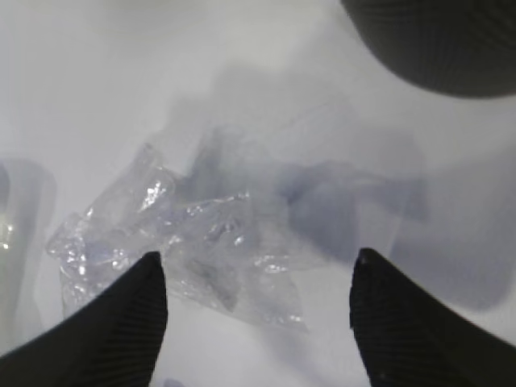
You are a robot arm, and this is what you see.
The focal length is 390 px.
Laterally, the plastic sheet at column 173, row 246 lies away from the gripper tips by 0.032 meters left.
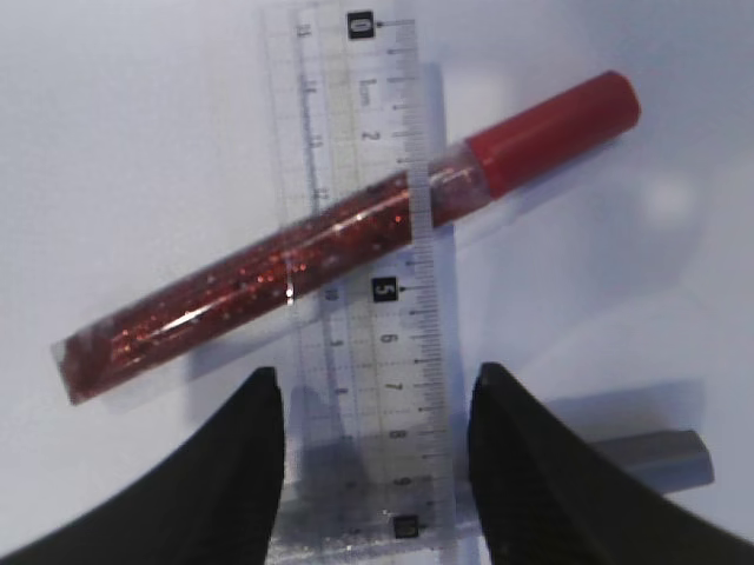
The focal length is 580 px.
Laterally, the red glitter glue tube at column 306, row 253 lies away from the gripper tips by 0.014 meters left.
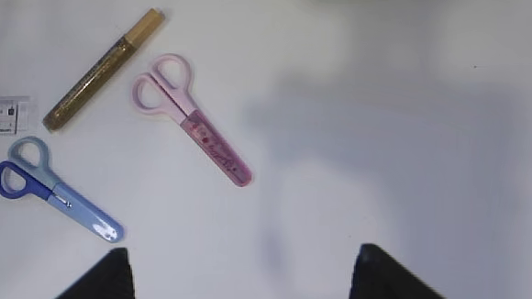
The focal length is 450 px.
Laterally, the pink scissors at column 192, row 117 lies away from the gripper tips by 0.032 meters left.
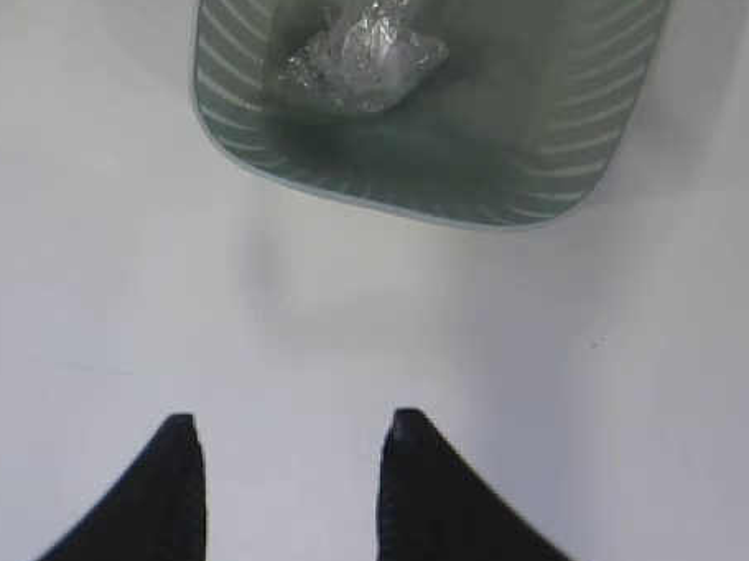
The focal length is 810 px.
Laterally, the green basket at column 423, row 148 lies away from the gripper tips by 0.066 meters right.
